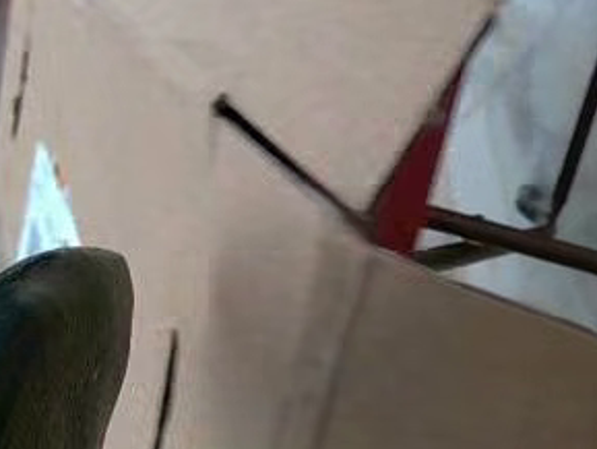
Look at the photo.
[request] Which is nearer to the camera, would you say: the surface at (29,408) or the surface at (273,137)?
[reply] the surface at (29,408)
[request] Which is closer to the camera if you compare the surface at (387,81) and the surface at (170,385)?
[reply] the surface at (387,81)
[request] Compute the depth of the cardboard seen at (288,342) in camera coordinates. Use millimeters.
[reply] 99 millimeters
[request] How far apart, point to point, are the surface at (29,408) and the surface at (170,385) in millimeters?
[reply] 64 millimeters
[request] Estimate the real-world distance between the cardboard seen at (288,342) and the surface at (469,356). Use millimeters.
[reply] 21 millimeters
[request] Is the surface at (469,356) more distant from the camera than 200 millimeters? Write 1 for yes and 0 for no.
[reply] 0
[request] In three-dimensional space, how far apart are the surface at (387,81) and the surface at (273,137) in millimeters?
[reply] 21 millimeters
